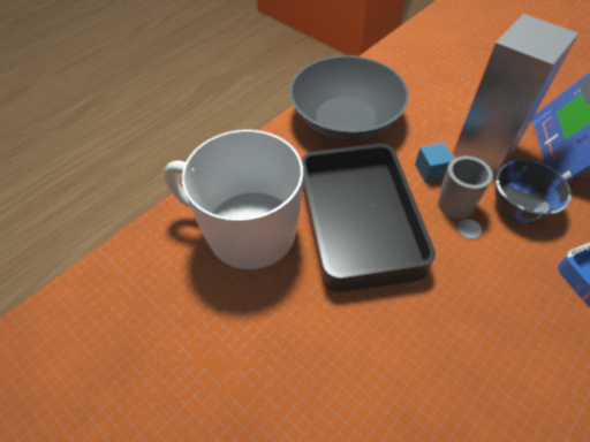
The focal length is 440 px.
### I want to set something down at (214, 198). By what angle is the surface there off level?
About 83°

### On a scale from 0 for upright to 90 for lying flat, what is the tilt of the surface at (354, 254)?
About 90°

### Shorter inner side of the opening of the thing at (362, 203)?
About 3 in

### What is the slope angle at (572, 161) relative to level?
About 63°

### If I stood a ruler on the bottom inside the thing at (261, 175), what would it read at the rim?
About 3 in

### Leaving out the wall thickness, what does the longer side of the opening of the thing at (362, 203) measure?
About 5 in

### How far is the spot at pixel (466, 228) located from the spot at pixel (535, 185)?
About 3 in

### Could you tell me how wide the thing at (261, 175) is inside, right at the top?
About 4 in

